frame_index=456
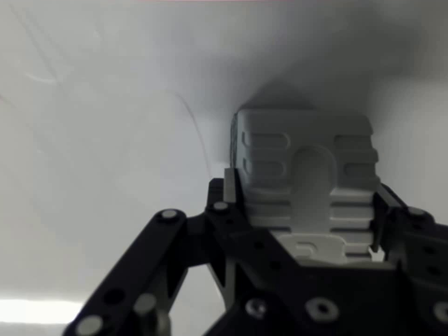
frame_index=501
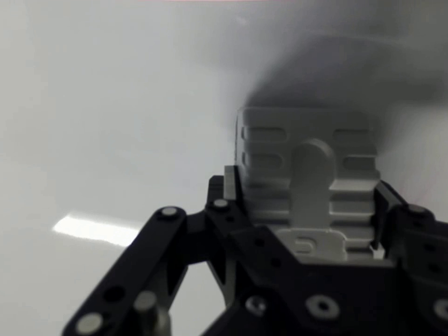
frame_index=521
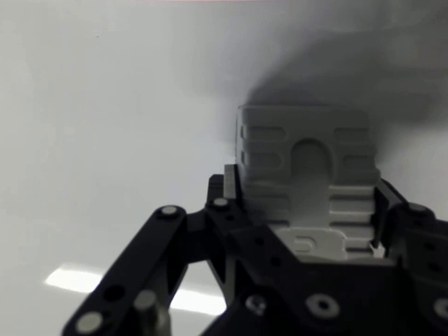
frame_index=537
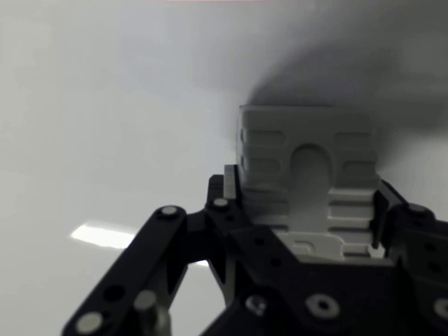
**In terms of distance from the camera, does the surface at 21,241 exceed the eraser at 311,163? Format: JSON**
{"result": true}

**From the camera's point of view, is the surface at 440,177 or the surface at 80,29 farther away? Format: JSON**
{"result": "surface at 440,177"}

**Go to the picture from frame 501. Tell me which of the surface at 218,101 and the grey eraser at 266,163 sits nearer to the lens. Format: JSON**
{"result": "grey eraser at 266,163"}

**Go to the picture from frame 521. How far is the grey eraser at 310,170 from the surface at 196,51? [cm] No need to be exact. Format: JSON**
{"result_cm": 9}

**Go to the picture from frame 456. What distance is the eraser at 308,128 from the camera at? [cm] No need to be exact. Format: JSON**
{"result_cm": 16}

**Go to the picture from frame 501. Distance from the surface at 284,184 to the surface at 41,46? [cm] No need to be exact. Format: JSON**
{"result_cm": 15}

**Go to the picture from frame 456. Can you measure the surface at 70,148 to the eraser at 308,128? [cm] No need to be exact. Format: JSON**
{"result_cm": 13}

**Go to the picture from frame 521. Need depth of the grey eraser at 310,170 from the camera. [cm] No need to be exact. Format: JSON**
{"result_cm": 15}

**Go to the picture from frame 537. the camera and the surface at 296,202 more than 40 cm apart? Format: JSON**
{"result": false}

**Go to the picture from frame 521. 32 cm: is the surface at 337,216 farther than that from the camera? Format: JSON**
{"result": false}

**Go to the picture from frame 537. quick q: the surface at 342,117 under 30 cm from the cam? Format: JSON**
{"result": true}

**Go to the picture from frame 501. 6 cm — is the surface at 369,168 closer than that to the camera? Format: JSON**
{"result": false}

